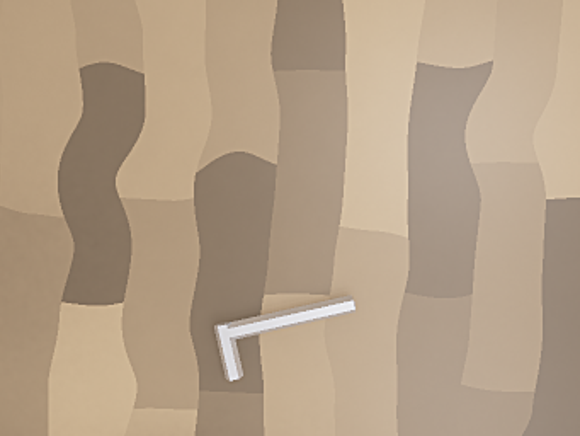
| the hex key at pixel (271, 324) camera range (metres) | 0.240 |
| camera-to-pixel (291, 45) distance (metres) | 0.241 |
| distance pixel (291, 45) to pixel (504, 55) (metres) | 0.072 |
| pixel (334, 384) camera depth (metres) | 0.247 |
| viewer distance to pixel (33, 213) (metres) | 0.242 |
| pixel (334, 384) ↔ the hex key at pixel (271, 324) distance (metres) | 0.031 |
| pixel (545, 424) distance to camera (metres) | 0.249 |
